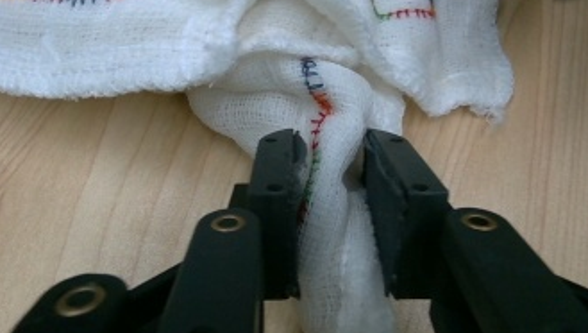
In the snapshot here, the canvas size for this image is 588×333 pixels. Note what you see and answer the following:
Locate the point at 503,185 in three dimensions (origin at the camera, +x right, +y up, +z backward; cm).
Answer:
(6.2, -0.6, -11.2)

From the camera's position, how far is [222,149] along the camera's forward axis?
0.389ft

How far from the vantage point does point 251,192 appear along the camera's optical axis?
77mm

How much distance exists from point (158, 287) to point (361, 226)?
0.05 m

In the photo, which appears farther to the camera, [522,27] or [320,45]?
[522,27]

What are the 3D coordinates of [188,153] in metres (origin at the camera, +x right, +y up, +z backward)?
(-0.032, 0.004, -0.118)

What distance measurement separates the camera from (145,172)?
0.380ft

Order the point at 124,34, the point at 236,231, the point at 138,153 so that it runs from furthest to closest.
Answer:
the point at 138,153, the point at 124,34, the point at 236,231

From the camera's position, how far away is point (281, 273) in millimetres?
79

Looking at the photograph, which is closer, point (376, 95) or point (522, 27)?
point (376, 95)

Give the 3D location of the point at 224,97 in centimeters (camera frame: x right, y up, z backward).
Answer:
(-1.8, 1.8, -10.2)

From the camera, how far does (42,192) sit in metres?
0.11

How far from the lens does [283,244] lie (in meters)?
0.08

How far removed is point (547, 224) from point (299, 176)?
0.241 feet

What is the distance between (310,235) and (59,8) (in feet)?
0.27

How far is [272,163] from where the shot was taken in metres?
0.09

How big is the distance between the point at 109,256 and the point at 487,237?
0.09 metres

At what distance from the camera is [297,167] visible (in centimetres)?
9.4

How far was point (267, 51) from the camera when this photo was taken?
95mm

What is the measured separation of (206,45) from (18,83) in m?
0.05

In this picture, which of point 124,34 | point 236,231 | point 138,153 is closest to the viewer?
point 236,231

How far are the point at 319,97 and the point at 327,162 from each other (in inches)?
0.64

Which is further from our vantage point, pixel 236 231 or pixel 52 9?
pixel 52 9
